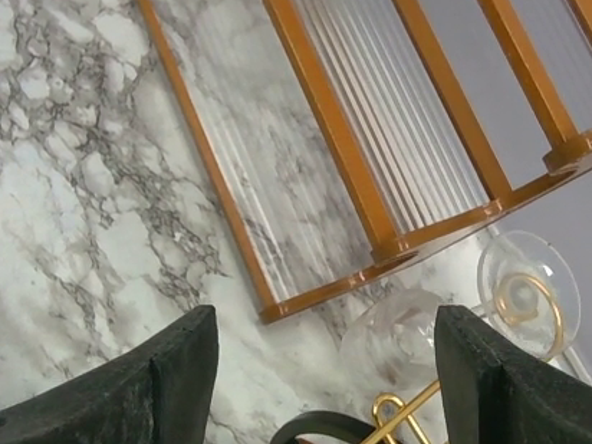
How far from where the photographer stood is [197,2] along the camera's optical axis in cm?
60.1

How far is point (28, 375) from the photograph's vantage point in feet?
1.387

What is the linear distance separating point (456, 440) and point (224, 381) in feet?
1.222

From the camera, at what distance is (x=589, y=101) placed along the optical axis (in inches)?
13.39

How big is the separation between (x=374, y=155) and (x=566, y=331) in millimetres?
197

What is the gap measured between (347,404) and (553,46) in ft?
1.108

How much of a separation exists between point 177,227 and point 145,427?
0.417m

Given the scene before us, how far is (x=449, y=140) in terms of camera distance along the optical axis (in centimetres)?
45.2

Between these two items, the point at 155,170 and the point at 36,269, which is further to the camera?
the point at 155,170

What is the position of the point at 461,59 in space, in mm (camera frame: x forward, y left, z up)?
(506, -151, 147)

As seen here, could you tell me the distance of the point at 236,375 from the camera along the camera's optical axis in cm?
47.6

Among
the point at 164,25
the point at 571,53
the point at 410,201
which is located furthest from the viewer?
the point at 164,25

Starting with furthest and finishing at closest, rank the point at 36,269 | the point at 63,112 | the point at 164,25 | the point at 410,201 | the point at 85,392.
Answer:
the point at 164,25
the point at 63,112
the point at 36,269
the point at 410,201
the point at 85,392

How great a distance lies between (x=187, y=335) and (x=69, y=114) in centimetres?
43.7

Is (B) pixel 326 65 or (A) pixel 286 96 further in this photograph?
(A) pixel 286 96

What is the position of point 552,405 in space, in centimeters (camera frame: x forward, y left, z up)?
(7.6, -3.7, -2.6)

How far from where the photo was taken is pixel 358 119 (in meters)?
0.434

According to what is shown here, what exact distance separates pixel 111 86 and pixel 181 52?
0.267 ft

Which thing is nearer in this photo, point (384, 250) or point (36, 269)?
point (384, 250)

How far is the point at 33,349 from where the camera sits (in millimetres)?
430

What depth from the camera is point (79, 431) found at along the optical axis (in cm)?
7.4

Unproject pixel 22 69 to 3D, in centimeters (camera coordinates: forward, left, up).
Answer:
(50.6, 23.0, 12.8)

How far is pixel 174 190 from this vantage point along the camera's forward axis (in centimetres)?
51.7
